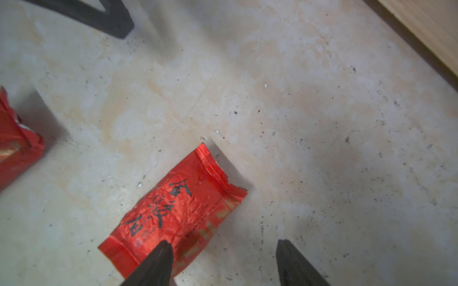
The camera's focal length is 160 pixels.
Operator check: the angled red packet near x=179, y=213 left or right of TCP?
Left.
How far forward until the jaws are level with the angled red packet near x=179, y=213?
16 mm.
